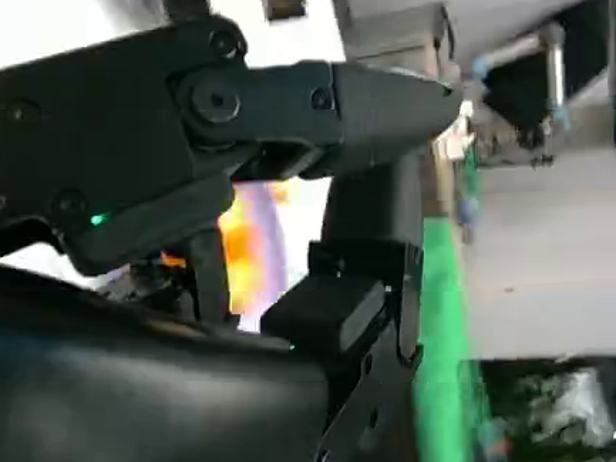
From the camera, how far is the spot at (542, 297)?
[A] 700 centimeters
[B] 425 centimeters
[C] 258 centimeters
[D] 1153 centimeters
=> [C] 258 centimeters
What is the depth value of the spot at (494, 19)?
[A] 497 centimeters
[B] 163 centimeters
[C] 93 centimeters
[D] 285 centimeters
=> [D] 285 centimeters
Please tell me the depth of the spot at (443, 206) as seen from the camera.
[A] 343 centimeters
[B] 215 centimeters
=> [B] 215 centimeters
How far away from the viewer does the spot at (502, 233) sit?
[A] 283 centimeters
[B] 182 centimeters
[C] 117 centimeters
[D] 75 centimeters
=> [A] 283 centimeters
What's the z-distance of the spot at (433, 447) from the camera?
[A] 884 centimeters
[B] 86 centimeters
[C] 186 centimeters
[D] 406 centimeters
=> [B] 86 centimeters
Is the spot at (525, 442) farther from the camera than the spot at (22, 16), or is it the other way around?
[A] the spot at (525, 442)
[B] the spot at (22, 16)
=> [A] the spot at (525, 442)
